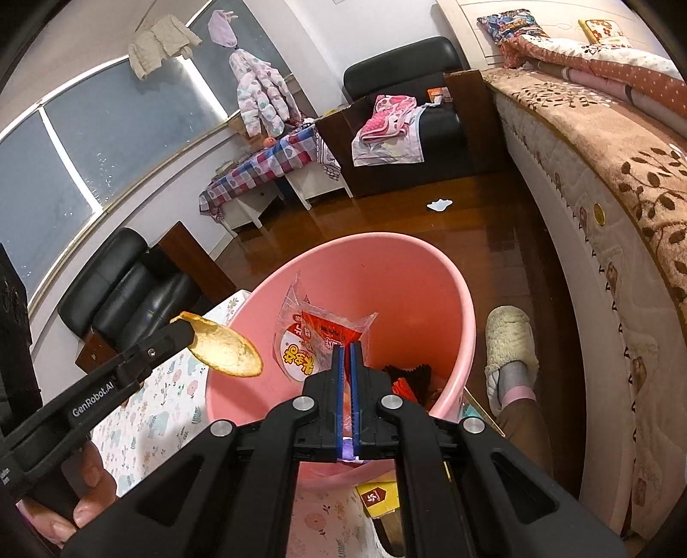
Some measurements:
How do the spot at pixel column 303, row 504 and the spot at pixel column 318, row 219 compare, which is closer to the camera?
the spot at pixel column 303, row 504
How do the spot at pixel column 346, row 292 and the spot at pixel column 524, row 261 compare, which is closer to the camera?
the spot at pixel column 346, row 292
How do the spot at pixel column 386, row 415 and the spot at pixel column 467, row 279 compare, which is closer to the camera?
the spot at pixel column 386, row 415
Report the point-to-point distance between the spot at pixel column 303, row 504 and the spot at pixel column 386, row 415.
about 203 mm
